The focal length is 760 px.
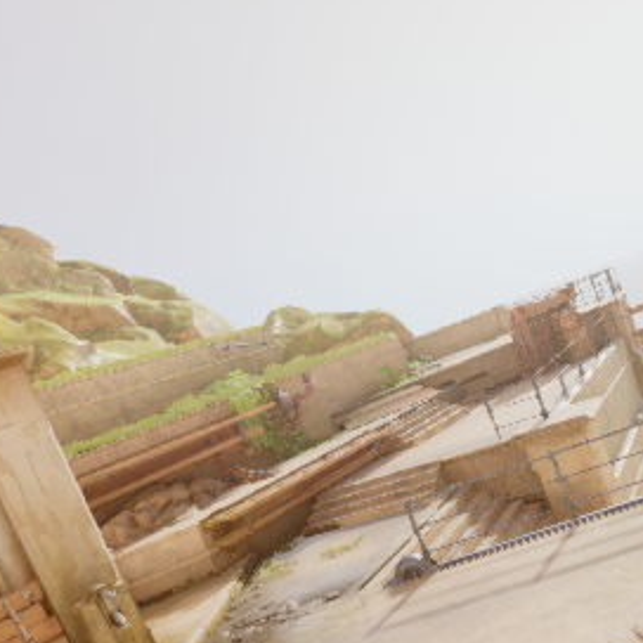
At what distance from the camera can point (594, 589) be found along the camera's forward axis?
22.9ft

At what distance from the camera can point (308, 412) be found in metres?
20.5

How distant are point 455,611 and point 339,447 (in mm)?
9409

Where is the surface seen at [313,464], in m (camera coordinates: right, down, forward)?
(-0.12, 3.17, 16.39)

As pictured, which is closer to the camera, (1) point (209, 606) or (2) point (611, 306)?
(1) point (209, 606)

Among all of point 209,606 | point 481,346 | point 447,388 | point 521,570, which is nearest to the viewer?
point 521,570

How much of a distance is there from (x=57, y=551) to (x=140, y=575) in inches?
150

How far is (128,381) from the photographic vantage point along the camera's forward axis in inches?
743

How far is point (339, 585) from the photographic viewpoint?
35.9 feet

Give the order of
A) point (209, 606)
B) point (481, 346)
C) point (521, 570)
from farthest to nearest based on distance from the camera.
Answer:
point (481, 346)
point (209, 606)
point (521, 570)

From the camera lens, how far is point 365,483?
15.4 meters

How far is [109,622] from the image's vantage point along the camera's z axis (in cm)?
1012

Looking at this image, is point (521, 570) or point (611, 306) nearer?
point (521, 570)

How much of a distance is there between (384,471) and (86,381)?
22.9ft

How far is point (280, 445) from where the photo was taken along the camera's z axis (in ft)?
63.2

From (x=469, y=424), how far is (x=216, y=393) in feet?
22.8

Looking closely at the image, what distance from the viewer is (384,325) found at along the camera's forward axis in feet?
92.9

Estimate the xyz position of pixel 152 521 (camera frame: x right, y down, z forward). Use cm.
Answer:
(-334, 416, 1576)

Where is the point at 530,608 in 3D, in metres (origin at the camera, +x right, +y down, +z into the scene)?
(2.14, 2.96, 7.19)

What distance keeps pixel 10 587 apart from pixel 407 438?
394 inches

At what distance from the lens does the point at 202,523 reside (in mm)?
14080

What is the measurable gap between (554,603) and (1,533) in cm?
705
